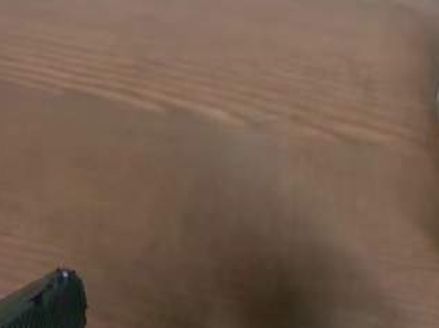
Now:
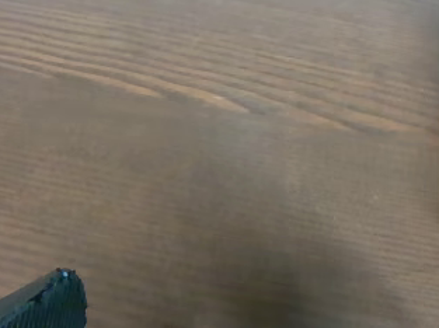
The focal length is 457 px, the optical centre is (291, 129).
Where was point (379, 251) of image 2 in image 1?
[364, 253]
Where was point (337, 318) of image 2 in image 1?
[324, 313]
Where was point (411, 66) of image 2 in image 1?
[398, 79]
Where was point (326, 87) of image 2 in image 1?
[317, 100]
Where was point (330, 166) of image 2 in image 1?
[320, 175]
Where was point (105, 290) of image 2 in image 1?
[118, 289]
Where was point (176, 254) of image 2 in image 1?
[180, 256]
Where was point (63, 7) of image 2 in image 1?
[73, 25]
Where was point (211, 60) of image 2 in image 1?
[211, 76]
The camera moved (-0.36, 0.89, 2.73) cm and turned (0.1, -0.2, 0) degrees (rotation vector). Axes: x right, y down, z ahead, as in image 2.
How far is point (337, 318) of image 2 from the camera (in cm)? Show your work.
Match in image 1: (324, 313)
Lens distortion: small
Corrected for the turn = (324, 313) rotated by (-0.1, 0.2, 0) degrees = (326, 314)
Shift in x = 326 - 337 = -11 px
Pixels from centre = 326 - 291 = 35 px
Depth = (focal length × move right - pixels from centre × move ahead) / shift = (457 × (-0.36) - 35 × 2.73) / (-11) = (-164.52 - 95.55) / (-11) = -260.07 / (-11) = 23.6 cm
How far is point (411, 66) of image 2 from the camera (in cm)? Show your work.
Match in image 1: (398, 79)
Lens distortion: small
Corrected for the turn = (398, 79) rotated by (-0.1, 0.2, 0) degrees = (400, 80)
Shift in y = 80 - 66 = 14 px
Pixels from centre = 80 - 129 = -49 px
Depth = (focal length × move down - pixels from centre × move ahead) / shift = (457 × 0.89 - (-49) × 2.73) / 14 = (406.73 - (-133.77)) / 14 = 540.5 / 14 = 38.6 cm
